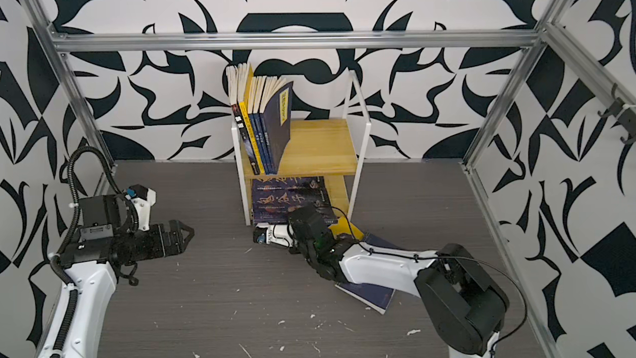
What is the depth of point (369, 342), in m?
0.878
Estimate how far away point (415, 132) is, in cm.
121.8
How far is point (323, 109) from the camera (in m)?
1.146
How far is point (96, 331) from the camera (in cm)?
49.6
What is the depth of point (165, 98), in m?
1.112
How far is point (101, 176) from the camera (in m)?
1.279
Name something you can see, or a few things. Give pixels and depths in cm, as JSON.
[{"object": "large yellow book", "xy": [244, 105], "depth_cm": 77.8}, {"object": "blue book", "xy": [262, 97], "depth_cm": 82.2}, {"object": "black standing book on shelf", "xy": [235, 91], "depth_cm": 79.2}]
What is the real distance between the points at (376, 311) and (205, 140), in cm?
72.2
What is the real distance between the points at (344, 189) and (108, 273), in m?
0.736
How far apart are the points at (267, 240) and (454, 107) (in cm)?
73.1
